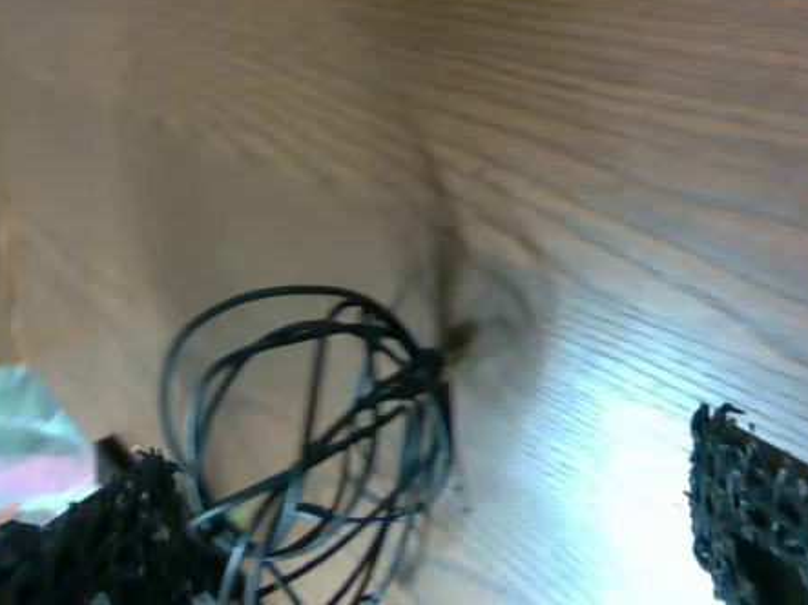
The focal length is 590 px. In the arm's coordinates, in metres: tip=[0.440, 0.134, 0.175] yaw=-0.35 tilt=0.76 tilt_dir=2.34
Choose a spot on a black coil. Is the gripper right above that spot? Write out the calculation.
Black coil: at (402, 396)
Where the gripper would land: (719, 321)
Error right in the picture ≈ -0.156 m
Error up in the picture ≈ -0.061 m
Picture right, in the arm's axes = (cos(yaw), sin(yaw)) = (cos(-0.35), sin(-0.35)) = (0.939, -0.343)
Picture up, in the arm's axes = (-sin(yaw), cos(yaw)) = (0.343, 0.939)
Move = error right × picture right + error up × picture up = -0.156 × (0.939, -0.343) + (-0.061) × (0.343, 0.939) = (-0.167, -0.004) m
New position = tip + move = (0.440, 0.134) + (-0.167, -0.004) = (0.273, 0.130) m
Length of the move = √((-0.167)² + (-0.004)²) = 0.167 m
Lined up (within 0.02 m)? 0.167 ≥ 0.02, so no
